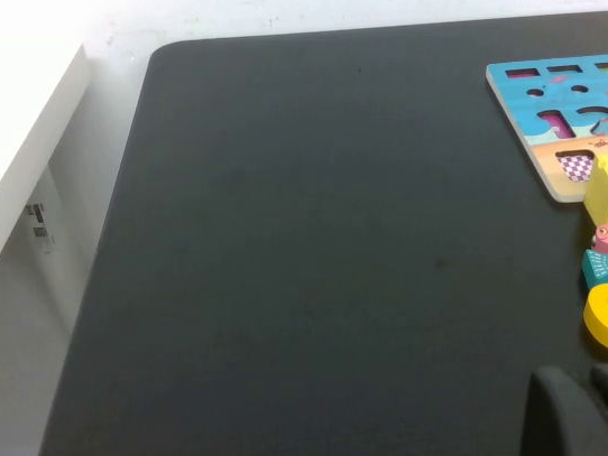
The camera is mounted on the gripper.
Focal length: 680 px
At what distance from the camera does the white ledge at (x=14, y=158) appear in centimetres?
47.9 cm

distance from camera to the spot at (x=319, y=49) in centimetres?
62.3 cm

How much distance separates the camera from the spot at (x=246, y=204) in centimetres?
44.8 cm

Guess how far the spot at (x=515, y=282) is from the lens. [centimetres]
38.0 cm

i need the depth for the spot at (x=163, y=15)
[centimetres]
63.5 cm

Estimate the true distance between the spot at (x=210, y=368) and the white ledge at (x=14, y=158). [centimetres]
23.6 cm

distance from camera to the spot at (x=239, y=380) in centimetres?
33.6 cm

Report the depth value at the spot at (x=501, y=394). [centimetres]
32.3 cm

